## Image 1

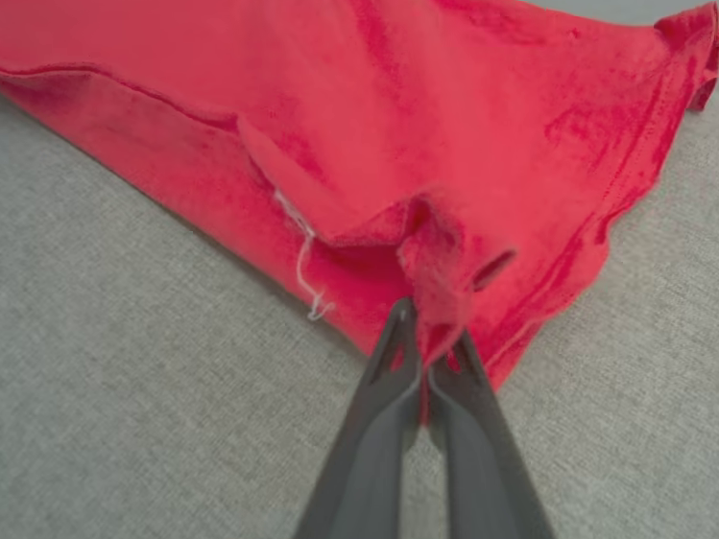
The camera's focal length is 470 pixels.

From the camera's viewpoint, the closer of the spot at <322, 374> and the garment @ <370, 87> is the spot at <322, 374>.
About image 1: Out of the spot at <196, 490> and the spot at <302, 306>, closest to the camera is the spot at <196, 490>.
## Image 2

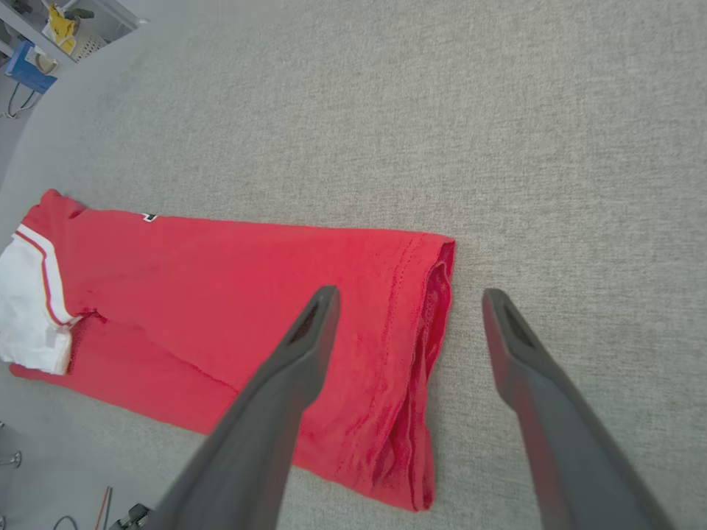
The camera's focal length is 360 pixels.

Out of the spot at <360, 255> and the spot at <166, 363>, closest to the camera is the spot at <360, 255>.
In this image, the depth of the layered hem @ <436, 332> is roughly 7 inches.
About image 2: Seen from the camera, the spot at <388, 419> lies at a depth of 6 inches.
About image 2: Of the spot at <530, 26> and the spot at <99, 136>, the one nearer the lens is the spot at <530, 26>.
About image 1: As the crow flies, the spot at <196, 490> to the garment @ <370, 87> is 7 inches.
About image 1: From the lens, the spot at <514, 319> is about 6 inches away.
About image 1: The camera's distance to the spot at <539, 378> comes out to 6 inches.
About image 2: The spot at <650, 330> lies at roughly 5 inches from the camera.
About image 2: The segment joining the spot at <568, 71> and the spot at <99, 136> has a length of 17 inches.
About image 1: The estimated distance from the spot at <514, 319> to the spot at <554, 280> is 1 inch.
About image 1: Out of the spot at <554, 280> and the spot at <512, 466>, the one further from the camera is the spot at <554, 280>.
